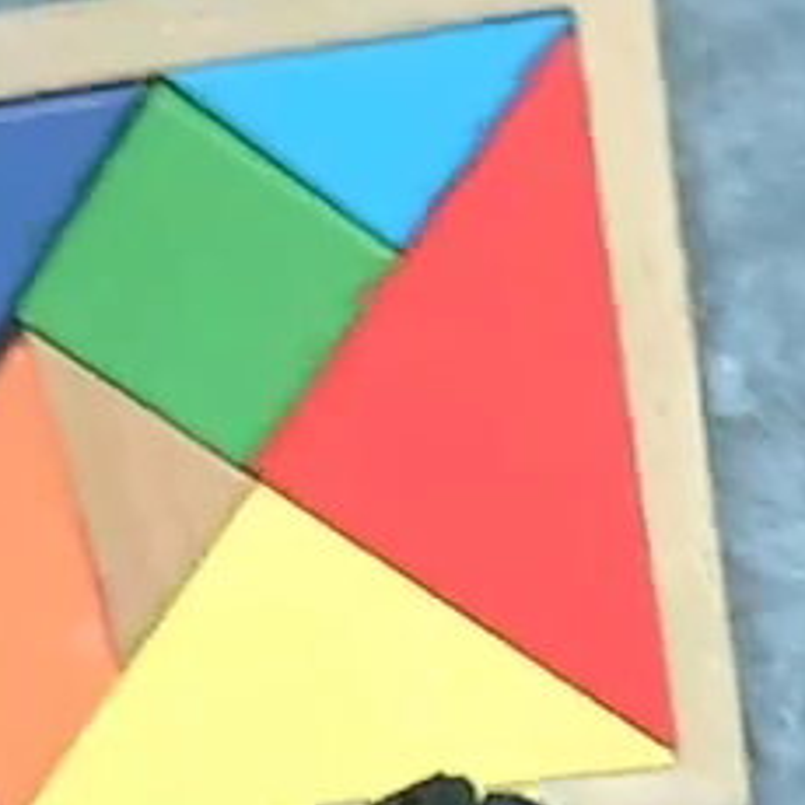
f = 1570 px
- How distant is the square wooden tray located at (680,320) from the yellow triangle located at (299,687)? A rough figure will do. Spell it out.
- seven centimetres
- How distant is the red triangle located at (488,407) from the tan triangle located at (145,495)? A rough figure will do. Spell it out.
- five centimetres
- How distant is the green square located at (208,271) from the light blue triangle located at (383,110)? A rough figure will do. Spell it out.
- three centimetres
